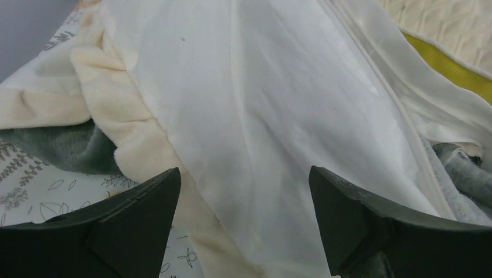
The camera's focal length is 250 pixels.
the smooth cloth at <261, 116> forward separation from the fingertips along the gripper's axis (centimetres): 4.8
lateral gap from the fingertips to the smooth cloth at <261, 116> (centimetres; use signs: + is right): 1.2
